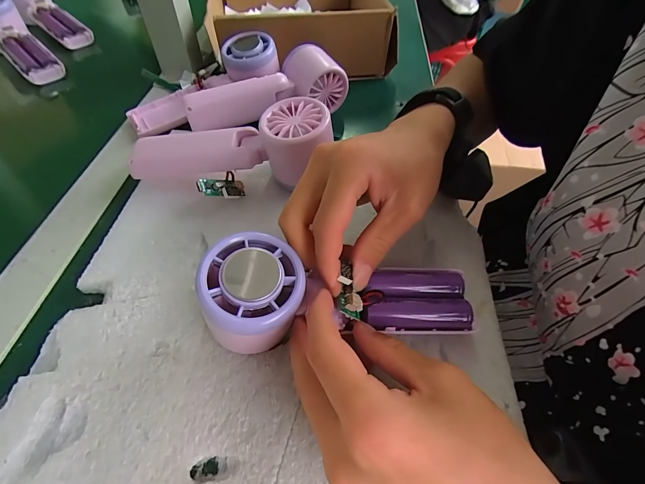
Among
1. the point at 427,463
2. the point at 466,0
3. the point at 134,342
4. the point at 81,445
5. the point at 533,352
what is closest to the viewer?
the point at 427,463

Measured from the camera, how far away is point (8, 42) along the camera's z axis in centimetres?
39.6

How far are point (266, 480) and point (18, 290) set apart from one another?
21.1 centimetres

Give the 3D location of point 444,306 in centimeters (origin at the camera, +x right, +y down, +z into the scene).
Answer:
(7.5, 3.9, 20.1)

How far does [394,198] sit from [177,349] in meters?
0.158

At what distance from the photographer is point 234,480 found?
0.162 metres

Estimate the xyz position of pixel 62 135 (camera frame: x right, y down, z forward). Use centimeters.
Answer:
(-55.2, -22.6, 69.5)

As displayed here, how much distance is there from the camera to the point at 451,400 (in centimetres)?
13.4

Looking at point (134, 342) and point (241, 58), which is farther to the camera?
point (241, 58)

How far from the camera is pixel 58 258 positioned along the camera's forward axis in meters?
0.243

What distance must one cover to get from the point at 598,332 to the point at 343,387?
18.0cm

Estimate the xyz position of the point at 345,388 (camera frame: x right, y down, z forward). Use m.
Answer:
(0.009, 0.057, 0.127)

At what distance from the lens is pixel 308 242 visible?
7.46 inches

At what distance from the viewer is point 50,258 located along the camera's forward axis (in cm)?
24.3

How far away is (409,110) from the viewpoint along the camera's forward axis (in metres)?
0.262

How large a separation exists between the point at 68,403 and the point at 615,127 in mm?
345

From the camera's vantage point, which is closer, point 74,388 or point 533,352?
point 74,388

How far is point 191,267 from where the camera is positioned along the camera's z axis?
0.764ft

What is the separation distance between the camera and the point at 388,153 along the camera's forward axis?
0.598 feet

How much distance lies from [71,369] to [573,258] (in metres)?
0.314

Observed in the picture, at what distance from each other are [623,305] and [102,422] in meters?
0.303

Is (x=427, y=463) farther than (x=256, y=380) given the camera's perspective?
No

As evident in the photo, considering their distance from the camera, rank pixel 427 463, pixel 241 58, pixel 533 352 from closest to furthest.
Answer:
pixel 427 463 → pixel 533 352 → pixel 241 58
